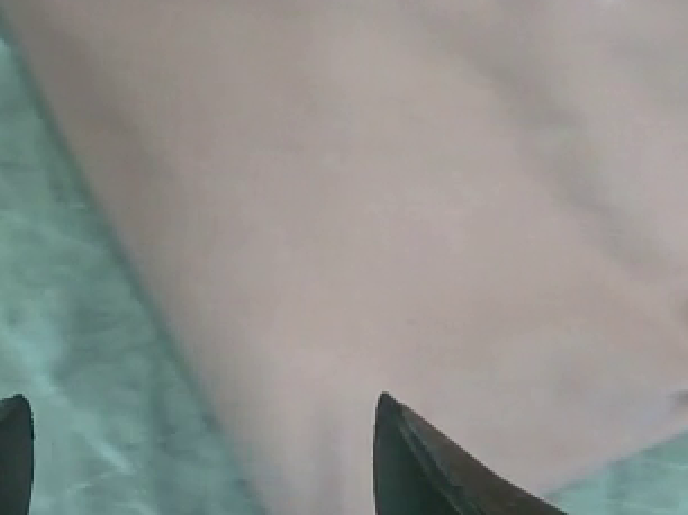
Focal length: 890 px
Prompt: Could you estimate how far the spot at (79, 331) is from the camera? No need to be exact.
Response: 20 cm.

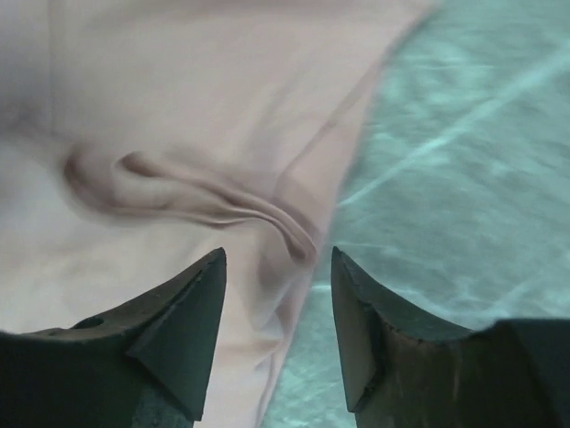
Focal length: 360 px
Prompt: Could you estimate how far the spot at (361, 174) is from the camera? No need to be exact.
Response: 21 cm.

